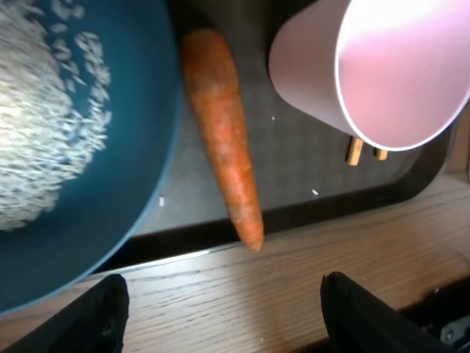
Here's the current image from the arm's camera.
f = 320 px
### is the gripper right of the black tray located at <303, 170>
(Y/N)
N.

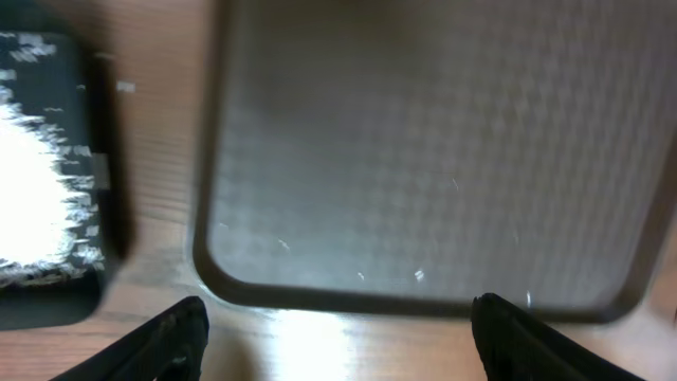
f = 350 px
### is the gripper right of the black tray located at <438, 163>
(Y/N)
N.

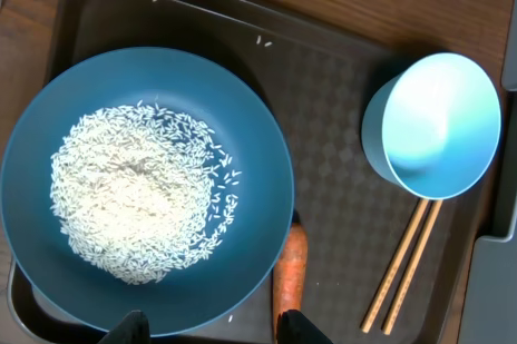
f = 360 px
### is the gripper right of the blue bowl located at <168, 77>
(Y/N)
Y.

